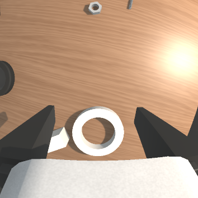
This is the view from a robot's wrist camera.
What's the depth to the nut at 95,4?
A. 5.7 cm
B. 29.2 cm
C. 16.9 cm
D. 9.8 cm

B

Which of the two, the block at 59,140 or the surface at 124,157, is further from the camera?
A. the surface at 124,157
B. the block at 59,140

A

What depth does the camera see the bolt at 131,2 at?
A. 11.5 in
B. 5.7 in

A

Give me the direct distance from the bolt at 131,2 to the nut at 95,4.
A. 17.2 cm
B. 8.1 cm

B

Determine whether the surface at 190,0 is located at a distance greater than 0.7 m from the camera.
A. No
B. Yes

A

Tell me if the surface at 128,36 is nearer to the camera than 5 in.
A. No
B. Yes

A

